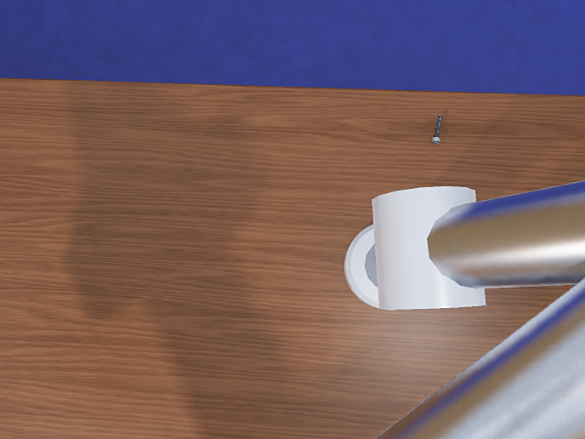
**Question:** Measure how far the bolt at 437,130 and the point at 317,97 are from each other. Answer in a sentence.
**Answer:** The distance separating the bolt at 437,130 and the point at 317,97 is roughly 120mm.

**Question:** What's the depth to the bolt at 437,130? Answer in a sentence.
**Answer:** From the look of it, the bolt at 437,130 is 492mm from the camera.

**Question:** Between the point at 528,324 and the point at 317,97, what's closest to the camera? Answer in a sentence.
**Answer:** Comparing how far the point at 528,324 and the point at 317,97 are from the camera, the nearer is the point at 528,324.

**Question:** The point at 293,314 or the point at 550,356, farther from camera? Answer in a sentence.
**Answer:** Of the pair the point at 293,314 and the point at 550,356, the one farther out is the point at 293,314.

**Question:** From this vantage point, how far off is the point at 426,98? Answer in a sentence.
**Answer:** Along the camera's viewing axis, the point at 426,98 is 505mm out.

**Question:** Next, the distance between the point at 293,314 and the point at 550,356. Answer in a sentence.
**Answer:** The actual distance between the point at 293,314 and the point at 550,356 is close to 317mm.

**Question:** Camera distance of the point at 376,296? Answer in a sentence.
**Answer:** The camera is separated from the point at 376,296 by 446mm.

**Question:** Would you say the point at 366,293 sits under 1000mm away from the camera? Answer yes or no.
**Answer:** Yes.

